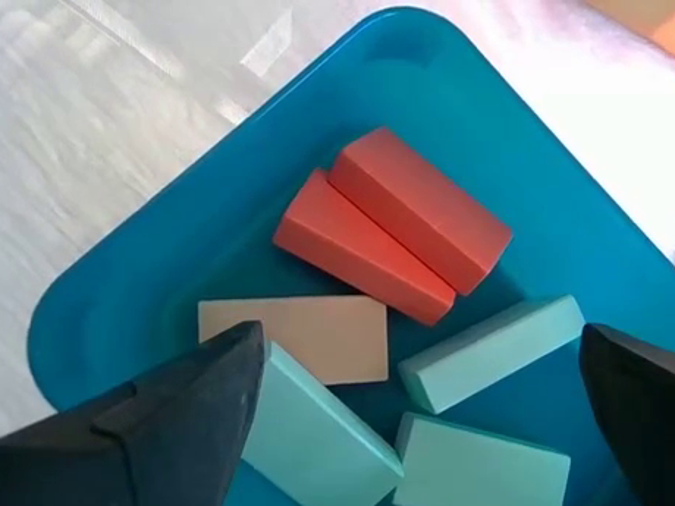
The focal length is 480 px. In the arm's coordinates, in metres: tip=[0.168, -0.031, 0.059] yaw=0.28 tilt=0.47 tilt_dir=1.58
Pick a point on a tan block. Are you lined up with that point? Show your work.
Tan block: pixel (329, 329)
Where the gripper would land: (392, 332)
Error right in the image ≈ -0.021 m
Error up in the image ≈ 0.001 m
Image right, in the arm's axes = (cos(yaw), sin(yaw)) = (cos(0.28), sin(0.28)) = (0.961, 0.276)
Image up, in the arm's axes = (-sin(yaw), cos(yaw)) = (-0.276, 0.961)
Move = error right × image right + error up × image up = -0.021 × (0.961, 0.276) + 0.001 × (-0.276, 0.961) = (-0.020, -0.005) m
Goal = tip + move = (0.168, -0.031) + (-0.020, -0.005) = (0.148, -0.036) m
Distance to move = √((-0.020)² + (-0.005)²) = 0.021 m
Lined up (within 0.02 m)? 0.021 ≥ 0.02, so no
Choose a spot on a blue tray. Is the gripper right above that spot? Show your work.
Blue tray: pixel (404, 78)
Where the gripper would land: (392, 332)
Error right in the image ≈ -0.001 m
Error up in the image ≈ 0.074 m
Image right, in the arm's axes = (cos(yaw), sin(yaw)) = (cos(0.28), sin(0.28)) = (0.961, 0.276)
Image up, in the arm's axes = (-sin(yaw), cos(yaw)) = (-0.276, 0.961)
Move = error right × image right + error up × image up = -0.001 × (0.961, 0.276) + 0.074 × (-0.276, 0.961) = (-0.021, 0.071) m
Goal = tip + move = (0.168, -0.031) + (-0.021, 0.071) = (0.147, 0.040) m
Distance to move = √((-0.021)² + 0.071²) = 0.074 m
Lined up (within 0.02 m)? 0.074 ≥ 0.02, so no
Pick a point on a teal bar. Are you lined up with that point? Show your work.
Teal bar: pixel (486, 478)
Where the gripper would land: (392, 332)
Error right in the image ≈ 0.033 m
Error up in the image ≈ -0.050 m
Image right, in the arm's axes = (cos(yaw), sin(yaw)) = (cos(0.28), sin(0.28)) = (0.961, 0.276)
Image up, in the arm's axes = (-sin(yaw), cos(yaw)) = (-0.276, 0.961)
Move = error right × image right + error up × image up = 0.033 × (0.961, 0.276) + (-0.050) × (-0.276, 0.961) = (0.046, -0.039) m
Goal = tip + move = (0.168, -0.031) + (0.046, -0.039) = (0.214, -0.070) m
Distance to move = √(0.046² + (-0.039)²) = 0.060 m
Lined up (within 0.02 m)? 0.060 ≥ 0.02, so no
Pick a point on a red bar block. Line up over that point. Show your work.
Red bar block: pixel (326, 233)
Where the gripper would land: (392, 332)
Error right in the image ≈ -0.022 m
Error up in the image ≈ 0.030 m
Image right, in the arm's axes = (cos(yaw), sin(yaw)) = (cos(0.28), sin(0.28)) = (0.961, 0.276)
Image up, in the arm's axes = (-sin(yaw), cos(yaw)) = (-0.276, 0.961)
Move = error right × image right + error up × image up = -0.022 × (0.961, 0.276) + 0.030 × (-0.276, 0.961) = (-0.029, 0.023) m
Goal = tip + move = (0.168, -0.031) + (-0.029, 0.023) = (0.139, -0.008) m
Distance to move = √((-0.029)² + 0.023²) = 0.037 m
Lined up already (within 0.02 m)? 0.037 ≥ 0.02, so no
